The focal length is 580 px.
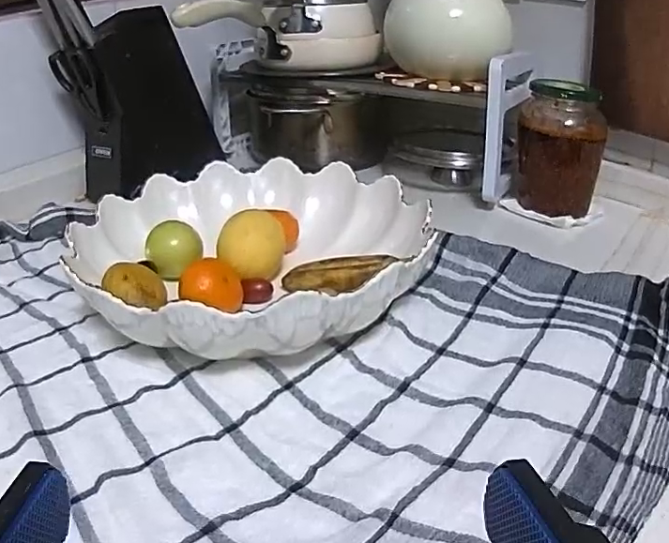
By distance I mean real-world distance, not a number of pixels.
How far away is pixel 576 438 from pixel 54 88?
26.38 inches

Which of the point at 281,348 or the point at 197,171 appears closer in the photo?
the point at 281,348

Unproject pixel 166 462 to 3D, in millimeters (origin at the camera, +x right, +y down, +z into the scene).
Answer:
(-92, 106, 298)

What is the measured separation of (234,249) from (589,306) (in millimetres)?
291

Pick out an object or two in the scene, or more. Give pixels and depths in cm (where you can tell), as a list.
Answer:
- jar (561,148): 57.4 cm
- browned banana (341,272): 42.4 cm
- small dark red fruit (256,291)
- checked cloth (268,458): 30.5 cm
- brownish pear (134,286): 36.3 cm
- pot rack (362,82): 66.8 cm

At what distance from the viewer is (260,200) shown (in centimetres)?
54.9

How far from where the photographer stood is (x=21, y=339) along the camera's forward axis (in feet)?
1.32

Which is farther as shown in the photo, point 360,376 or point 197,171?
point 197,171

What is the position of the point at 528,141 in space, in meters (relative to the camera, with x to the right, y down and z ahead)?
(0.214, -0.143, 0.600)

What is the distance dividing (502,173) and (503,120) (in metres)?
0.06

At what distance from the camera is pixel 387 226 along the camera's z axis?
1.624ft

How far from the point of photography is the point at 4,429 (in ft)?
1.02

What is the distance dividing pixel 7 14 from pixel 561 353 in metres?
0.73

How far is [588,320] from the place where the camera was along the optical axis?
1.376 feet

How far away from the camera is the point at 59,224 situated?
567 mm

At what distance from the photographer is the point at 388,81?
0.65 m

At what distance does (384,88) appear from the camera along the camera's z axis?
638mm

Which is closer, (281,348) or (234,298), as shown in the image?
(281,348)
